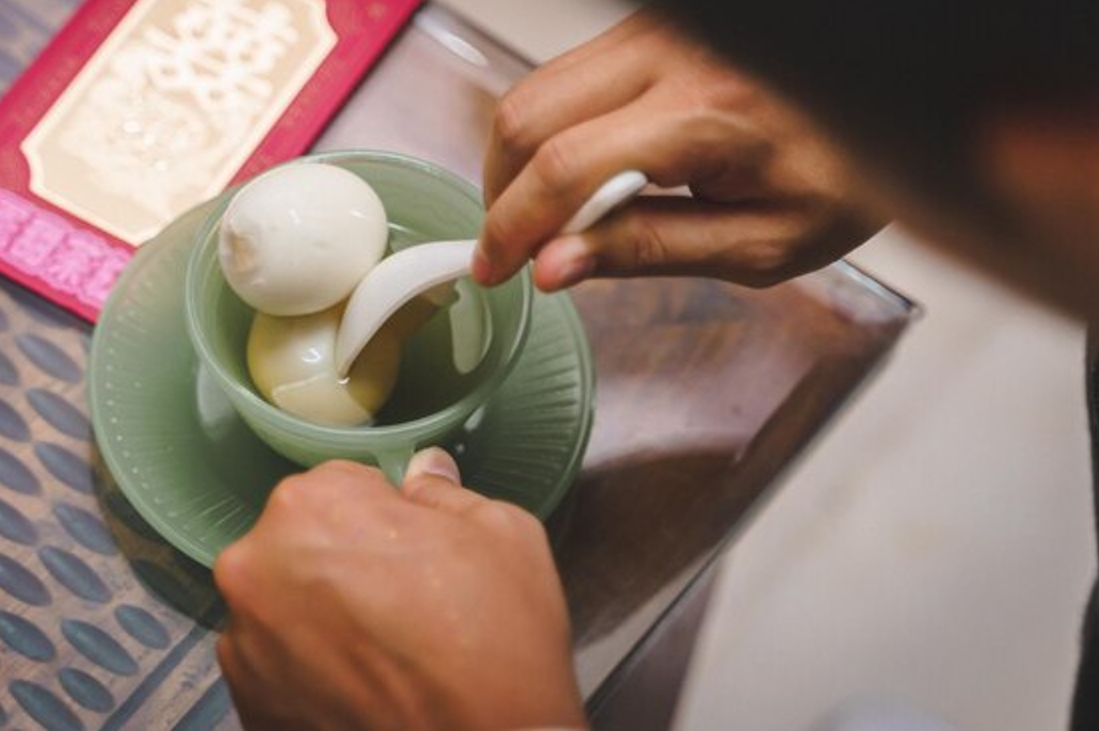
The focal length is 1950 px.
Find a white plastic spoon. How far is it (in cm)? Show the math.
Pixel: (444, 270)
Edge pixels: (336, 330), (644, 174)
Size in pixels = sqrt((644 - 336)^2 + (330 - 174)^2) = 345 px
True size ≈ 10.1 cm
Distance from the camera = focal length * true size / size in pixels = 1950 * 10.1 / 345 = 57.1 cm
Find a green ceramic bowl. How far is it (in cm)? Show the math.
Pixel: (408, 224)
Edge pixels: (228, 396), (480, 224)
Size in pixels = sqrt((480 - 228)^2 + (396 - 224)^2) = 305 px
True size ≈ 9.2 cm
Distance from the camera = focal length * true size / size in pixels = 1950 * 9.2 / 305 = 58.8 cm
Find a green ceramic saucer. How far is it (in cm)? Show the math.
Pixel: (240, 468)
Edge pixels: (92, 404), (588, 424)
Size in pixels = sqrt((588 - 92)^2 + (424 - 404)^2) = 496 px
True size ≈ 15.9 cm
Distance from the camera = focal length * true size / size in pixels = 1950 * 15.9 / 496 = 62.5 cm
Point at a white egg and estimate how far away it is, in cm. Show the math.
Pixel: (300, 238)
Edge pixels: (224, 276), (378, 200)
Size in pixels = sqrt((378 - 224)^2 + (276 - 200)^2) = 172 px
True size ≈ 5.0 cm
Distance from the camera = focal length * true size / size in pixels = 1950 * 5.0 / 172 = 56.7 cm
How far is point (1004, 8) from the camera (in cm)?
34.1
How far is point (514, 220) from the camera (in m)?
0.54
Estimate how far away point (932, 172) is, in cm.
34.7
